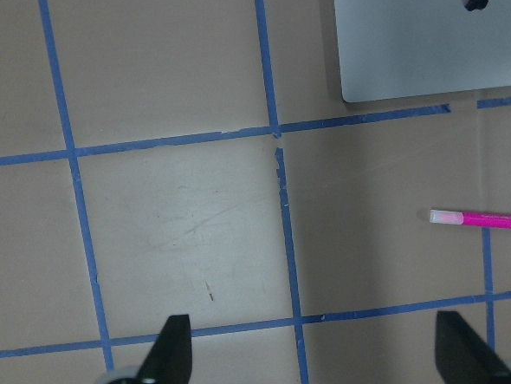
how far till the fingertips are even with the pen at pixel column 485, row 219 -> Estimated 31.6 centimetres.
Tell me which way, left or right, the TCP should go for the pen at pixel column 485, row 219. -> My answer: right.
